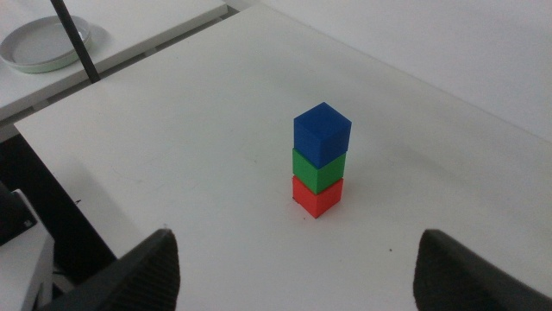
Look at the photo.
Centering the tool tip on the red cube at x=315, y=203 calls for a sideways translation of 45 mm to the right.
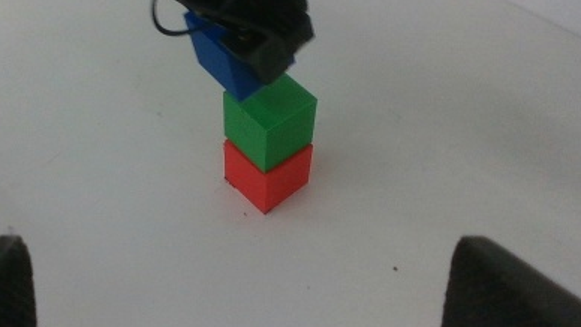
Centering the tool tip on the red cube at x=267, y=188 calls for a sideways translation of 42 mm to the right.
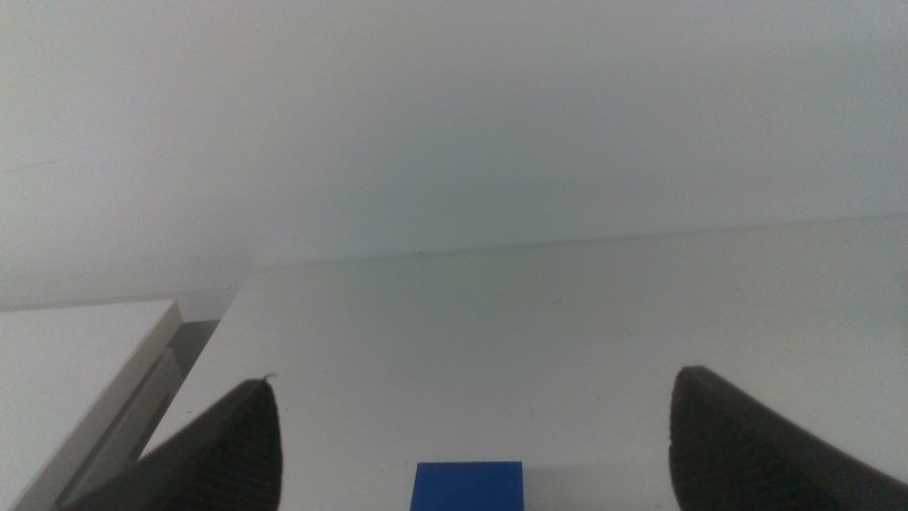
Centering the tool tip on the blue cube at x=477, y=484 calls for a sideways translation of 7 mm to the right.
